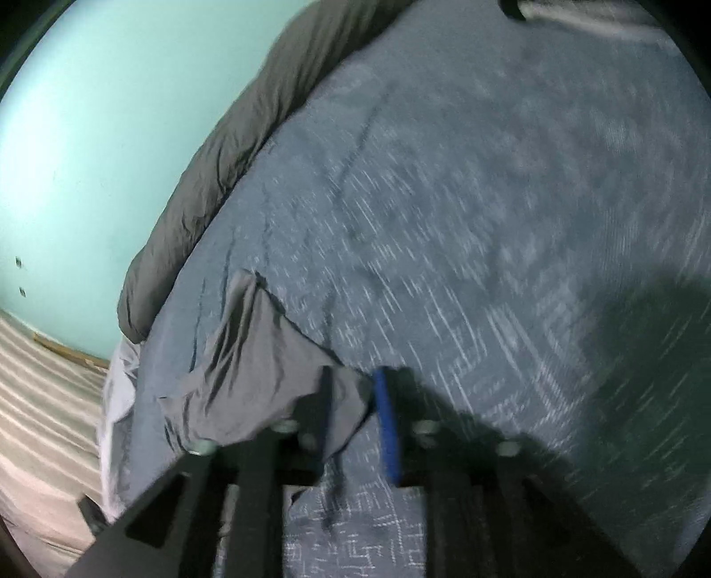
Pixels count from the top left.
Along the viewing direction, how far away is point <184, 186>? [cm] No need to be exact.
76 cm
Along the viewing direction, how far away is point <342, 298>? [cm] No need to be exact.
18 cm
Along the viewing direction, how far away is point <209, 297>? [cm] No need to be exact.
43 cm
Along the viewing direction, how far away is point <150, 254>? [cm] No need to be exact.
85 cm
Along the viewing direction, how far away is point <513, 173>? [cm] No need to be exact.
12 cm
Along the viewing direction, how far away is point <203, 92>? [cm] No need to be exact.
72 cm
